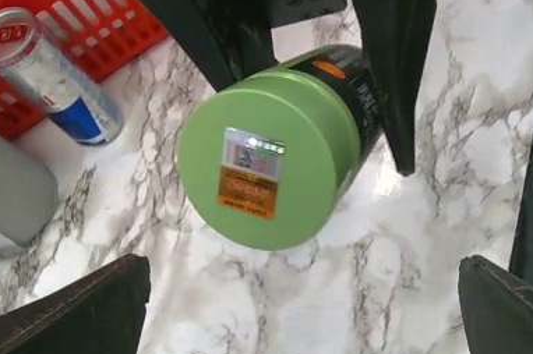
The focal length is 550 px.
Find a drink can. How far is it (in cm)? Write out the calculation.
Position in the image: (10, 42)
Edges: (31, 100), (68, 57)
Span in pixels = sqrt((68 - 31)^2 + (100 - 57)^2) = 57 px
Actual span: about 4.5 cm
Distance = focal length * actual span / span in pixels = 550 * 4.5 / 57 = 43.4 cm
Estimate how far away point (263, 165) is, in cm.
15.7
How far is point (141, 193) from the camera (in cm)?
48.9
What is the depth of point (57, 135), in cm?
52.9
